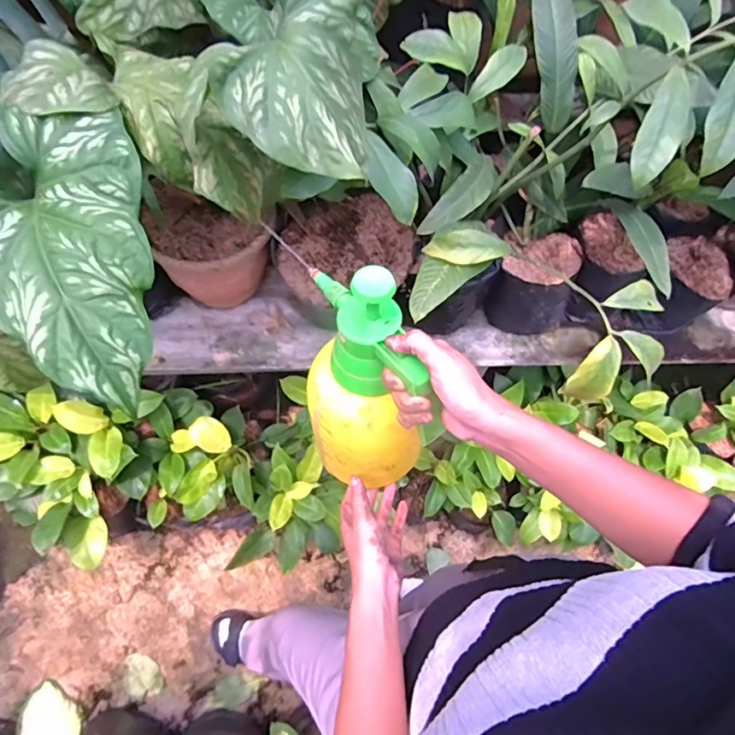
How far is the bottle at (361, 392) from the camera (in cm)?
48.4
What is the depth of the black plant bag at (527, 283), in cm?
93.9
